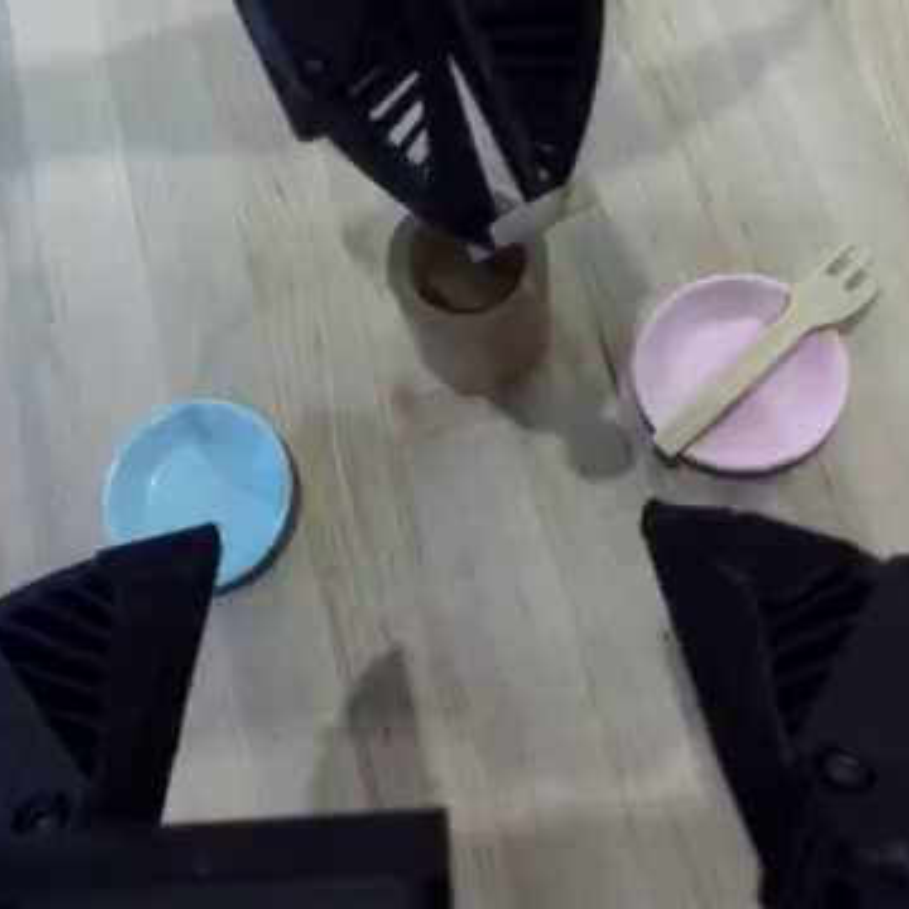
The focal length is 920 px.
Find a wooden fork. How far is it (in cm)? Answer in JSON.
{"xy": [831, 299], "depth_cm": 34.9}
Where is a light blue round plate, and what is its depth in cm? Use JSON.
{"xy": [198, 470], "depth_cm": 38.2}
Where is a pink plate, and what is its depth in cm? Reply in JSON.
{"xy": [708, 324], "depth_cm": 36.6}
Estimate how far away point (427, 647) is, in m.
0.354
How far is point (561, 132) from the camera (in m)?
0.233
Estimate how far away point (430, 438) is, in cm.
37.6
